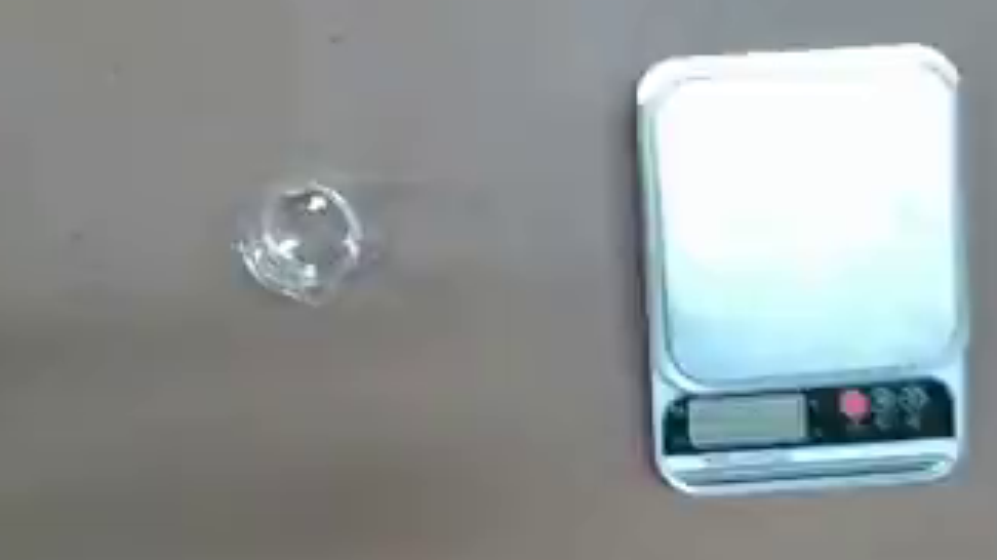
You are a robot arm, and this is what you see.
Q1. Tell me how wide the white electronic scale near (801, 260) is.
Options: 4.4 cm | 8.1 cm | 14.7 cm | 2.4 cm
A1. 14.7 cm

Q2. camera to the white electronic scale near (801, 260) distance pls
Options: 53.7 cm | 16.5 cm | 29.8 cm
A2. 53.7 cm

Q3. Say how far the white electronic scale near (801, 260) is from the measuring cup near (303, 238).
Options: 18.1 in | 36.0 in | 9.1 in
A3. 9.1 in

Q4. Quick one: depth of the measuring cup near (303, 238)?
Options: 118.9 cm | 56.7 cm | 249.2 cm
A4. 56.7 cm

